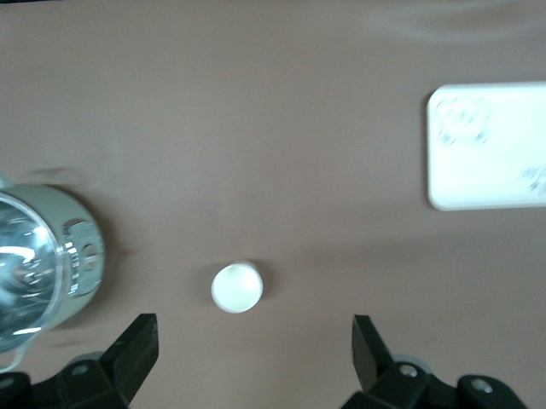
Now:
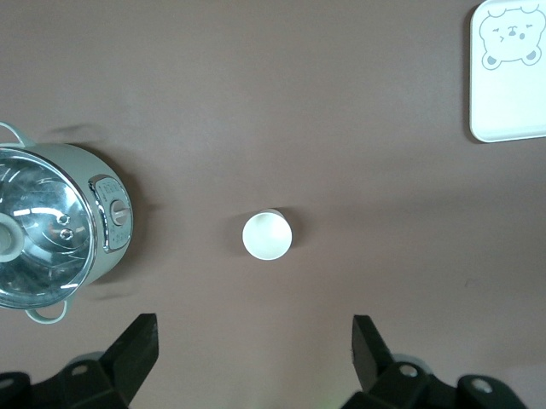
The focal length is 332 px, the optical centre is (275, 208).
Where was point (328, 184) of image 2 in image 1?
[299, 239]
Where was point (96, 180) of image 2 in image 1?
[72, 223]
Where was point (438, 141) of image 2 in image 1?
[402, 204]
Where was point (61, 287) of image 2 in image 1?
[19, 332]
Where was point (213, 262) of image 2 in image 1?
[182, 310]
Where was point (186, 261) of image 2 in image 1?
[154, 308]
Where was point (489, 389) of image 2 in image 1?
on the gripper
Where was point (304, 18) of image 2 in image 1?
[283, 88]
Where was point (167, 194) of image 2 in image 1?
[141, 240]
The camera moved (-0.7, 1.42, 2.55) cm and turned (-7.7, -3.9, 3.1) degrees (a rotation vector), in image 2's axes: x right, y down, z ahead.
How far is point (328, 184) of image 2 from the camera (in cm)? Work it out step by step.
Same point in image 1: (299, 239)
Lens distortion: small
Corrected for the turn = (299, 239) rotated by (7.7, 3.9, -3.1) degrees = (322, 192)
Disparity in y = 192 - 184 = 8 px, too small to triangulate
Depth ~ 58.2 cm
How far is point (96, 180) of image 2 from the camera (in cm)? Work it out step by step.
Same point in image 1: (72, 223)
Lens distortion: small
Corrected for the turn = (72, 223) rotated by (7.7, 3.9, -3.1) degrees = (102, 189)
Disparity in y = 189 - 180 = 9 px, too small to triangulate
Depth ~ 49.7 cm
